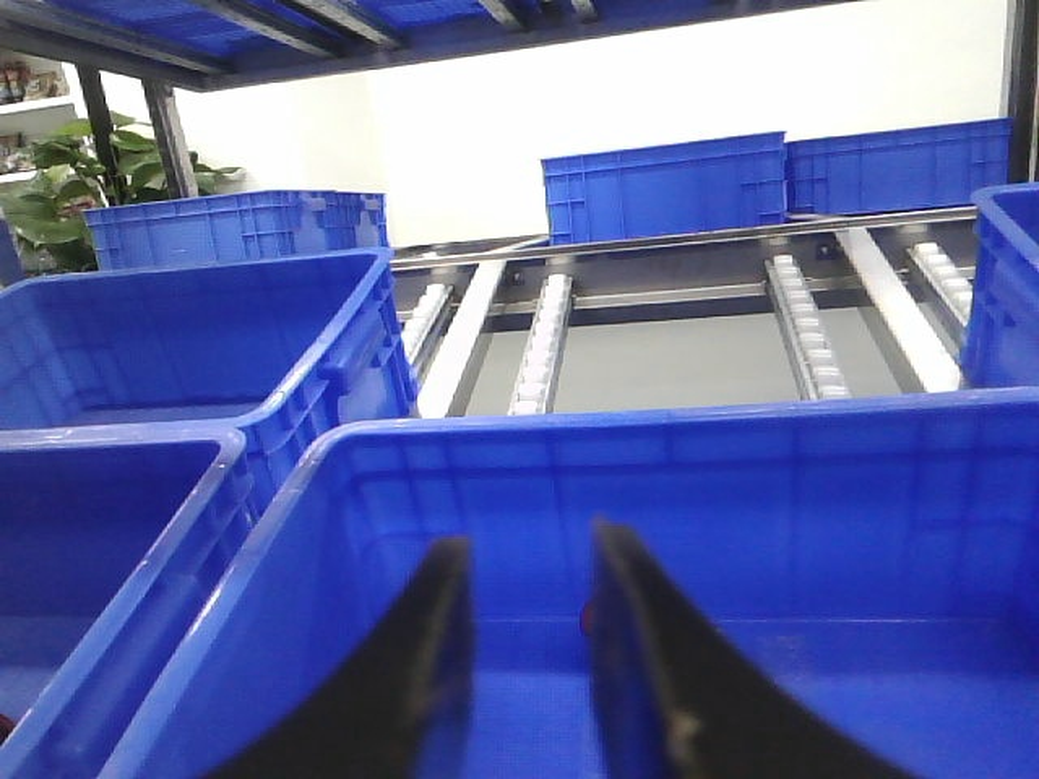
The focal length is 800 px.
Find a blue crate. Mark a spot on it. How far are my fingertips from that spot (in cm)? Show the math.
Where the fingertips would meet: pixel (534, 590), depth ≈ 11.7 cm
Blue crate: pixel (705, 185), depth ≈ 145.2 cm
Ahead = object depth - fingertip depth = 145.2 - 11.7 = 133.5 cm
Right of the fingertips ≈ 34.3 cm
Down from the fingertips ≈ -36.7 cm
Straight-line distance = √(ahead² + right² + down²) = √(133.5² + 34.3² + (-36.7)²) = 142.6 cm
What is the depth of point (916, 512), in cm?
46.4
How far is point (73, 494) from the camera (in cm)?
54.9
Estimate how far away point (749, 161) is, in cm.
142.8
